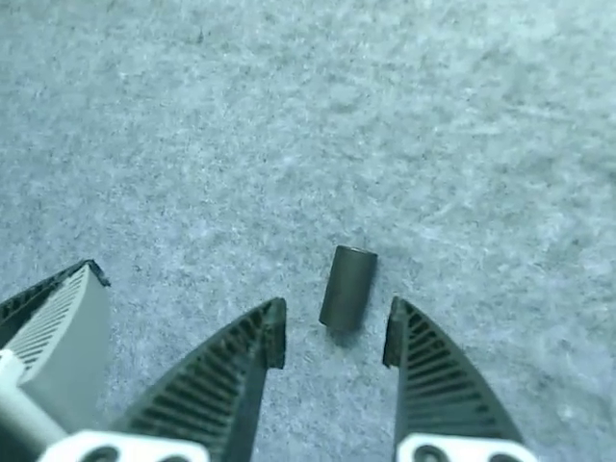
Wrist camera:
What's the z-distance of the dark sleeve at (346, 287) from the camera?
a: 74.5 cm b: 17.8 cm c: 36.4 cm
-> b
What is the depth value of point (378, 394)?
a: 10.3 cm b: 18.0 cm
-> b
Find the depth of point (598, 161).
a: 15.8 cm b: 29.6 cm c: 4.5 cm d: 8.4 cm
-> a
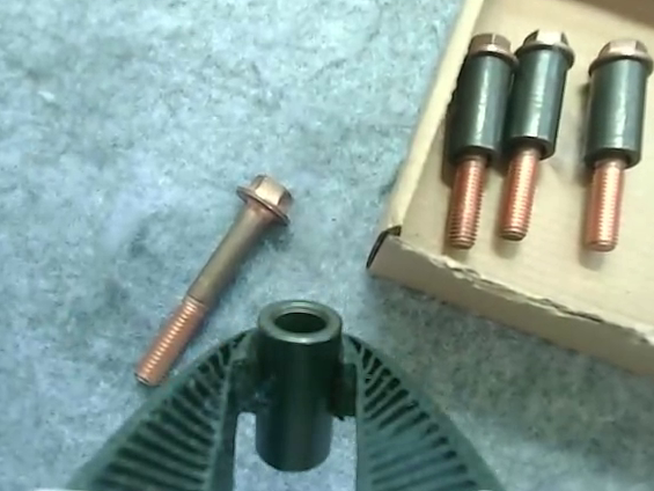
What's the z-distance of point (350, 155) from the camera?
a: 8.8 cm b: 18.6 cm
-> b
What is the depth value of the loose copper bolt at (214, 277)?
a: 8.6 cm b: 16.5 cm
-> b
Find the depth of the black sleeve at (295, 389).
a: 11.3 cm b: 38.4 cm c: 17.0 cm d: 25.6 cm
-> a
